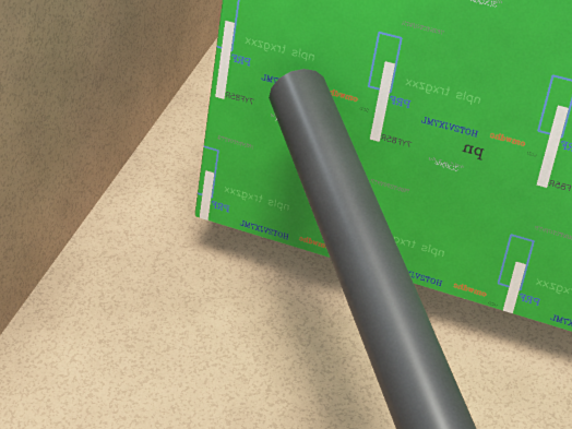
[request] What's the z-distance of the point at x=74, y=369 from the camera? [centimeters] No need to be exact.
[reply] 53 centimeters.
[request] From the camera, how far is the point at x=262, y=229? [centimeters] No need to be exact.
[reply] 56 centimeters.
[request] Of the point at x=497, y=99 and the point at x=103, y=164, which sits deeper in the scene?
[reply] The point at x=103, y=164.
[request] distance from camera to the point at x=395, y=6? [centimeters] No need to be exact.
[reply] 50 centimeters.
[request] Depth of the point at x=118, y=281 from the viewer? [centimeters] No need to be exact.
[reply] 56 centimeters.
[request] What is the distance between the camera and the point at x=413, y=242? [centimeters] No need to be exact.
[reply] 54 centimeters.
